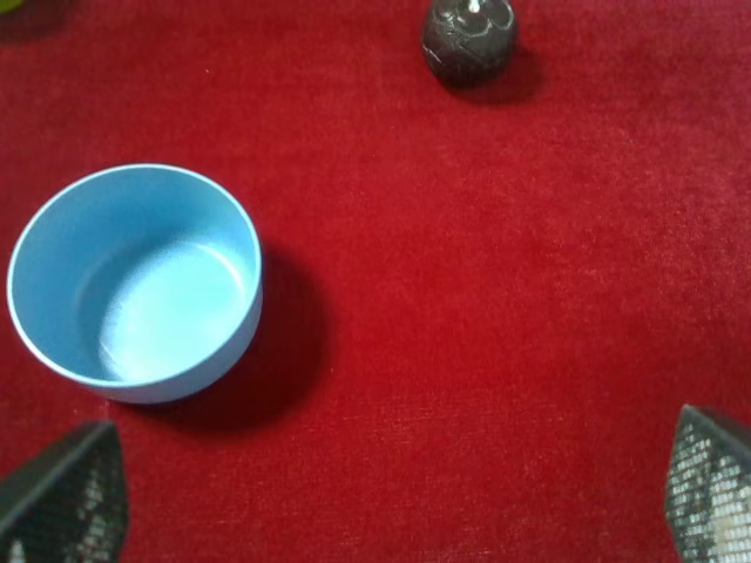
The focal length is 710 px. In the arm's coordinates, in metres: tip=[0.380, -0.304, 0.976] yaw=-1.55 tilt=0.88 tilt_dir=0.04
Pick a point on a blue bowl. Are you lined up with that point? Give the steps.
Blue bowl: at (134, 275)
Spot straight below the gripper: below the image
Error right in the image: about -0.131 m
Error up in the image: about 0.156 m
Image right, in the arm's axes = (cos(yaw), sin(yaw)) = (cos(-1.55), sin(-1.55)) = (0.021, -1.000)
Image up, in the arm's axes = (-sin(yaw), cos(yaw)) = (1.000, 0.021)
Move = error right * image right + error up * image up = -0.131 * (0.021, -1.000) + 0.156 * (1.000, 0.021) = (0.153, 0.134) m
Target = tip + move = (0.380, -0.304) + (0.153, 0.134) = (0.533, -0.170) m
Distance to move = sqrt(0.153^2 + 0.134^2) = 0.203 m
Lined up (within 0.02 m)? 0.203 >= 0.02, so no
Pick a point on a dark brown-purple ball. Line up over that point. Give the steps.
Dark brown-purple ball: at (467, 34)
Spot straight below the gripper: below the image
Error right in the image: about 0.054 m
Error up in the image: about 0.292 m
Image right, in the arm's axes = (cos(yaw), sin(yaw)) = (cos(-1.55), sin(-1.55)) = (0.021, -1.000)
Image up, in the arm's axes = (-sin(yaw), cos(yaw)) = (1.000, 0.021)
Move = error right * image right + error up * image up = 0.054 * (0.021, -1.000) + 0.292 * (1.000, 0.021) = (0.293, -0.048) m
Target = tip + move = (0.380, -0.304) + (0.293, -0.048) = (0.673, -0.352) m
Distance to move = sqrt(0.293^2 + (-0.048)^2) = 0.297 m
Lined up before the move (within 0.02 m)? 0.297 >= 0.02, so no
